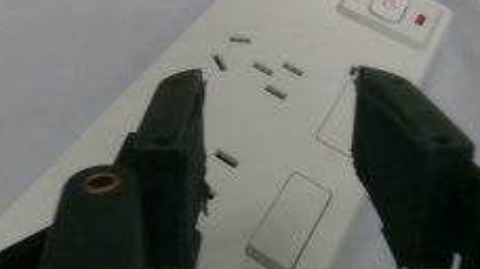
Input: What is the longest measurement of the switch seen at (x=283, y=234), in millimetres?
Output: approx. 28 millimetres
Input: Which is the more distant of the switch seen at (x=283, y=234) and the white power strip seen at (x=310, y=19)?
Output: the white power strip
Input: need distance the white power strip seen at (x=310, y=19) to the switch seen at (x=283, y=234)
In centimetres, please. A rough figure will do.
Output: approx. 9 centimetres
